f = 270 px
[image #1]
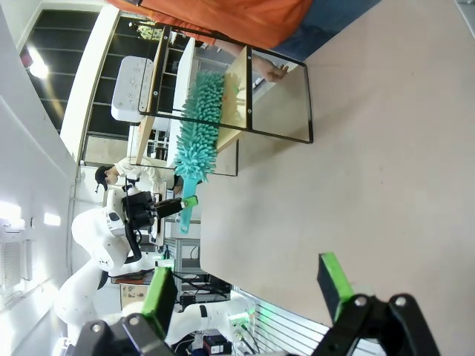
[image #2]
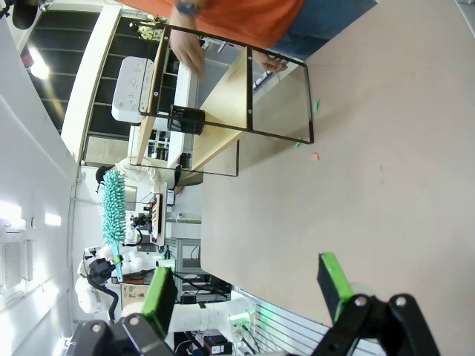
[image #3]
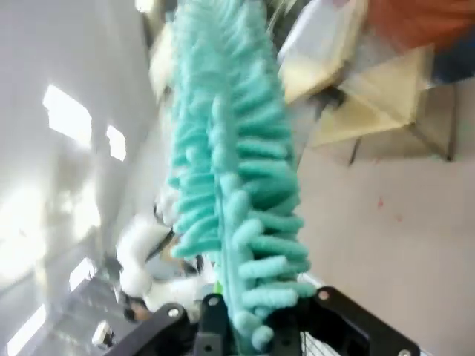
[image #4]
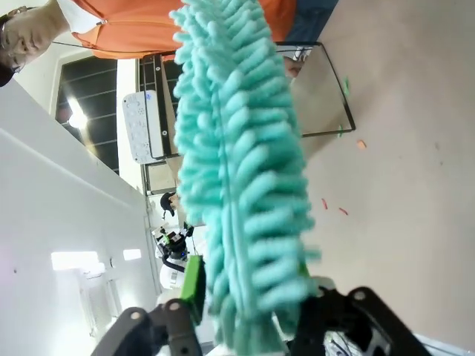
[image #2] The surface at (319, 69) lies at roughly 540 mm from the camera.
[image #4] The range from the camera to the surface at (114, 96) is 5572 mm.
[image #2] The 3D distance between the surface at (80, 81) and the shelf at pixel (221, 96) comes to 5786 mm.
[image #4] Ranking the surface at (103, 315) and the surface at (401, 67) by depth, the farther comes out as the surface at (103, 315).
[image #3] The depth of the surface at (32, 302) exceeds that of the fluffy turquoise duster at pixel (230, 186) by 2207 mm.
